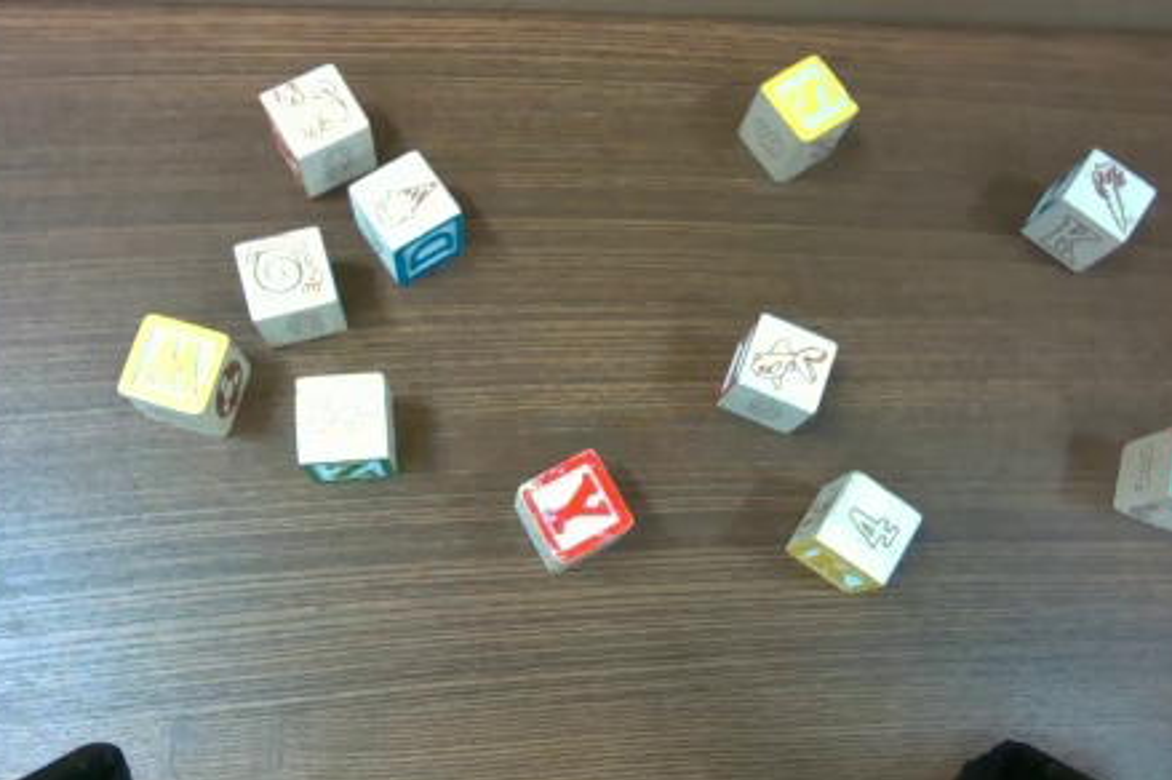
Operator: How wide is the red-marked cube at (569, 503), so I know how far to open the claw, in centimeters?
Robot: 3.4 centimeters
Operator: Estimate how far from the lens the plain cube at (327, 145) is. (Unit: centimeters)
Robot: 31.4 centimeters
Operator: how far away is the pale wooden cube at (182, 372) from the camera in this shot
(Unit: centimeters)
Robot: 28.9 centimeters
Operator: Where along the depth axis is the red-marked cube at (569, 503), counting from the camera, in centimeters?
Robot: 29.1 centimeters
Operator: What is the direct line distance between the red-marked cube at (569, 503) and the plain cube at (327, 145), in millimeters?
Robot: 158 millimeters
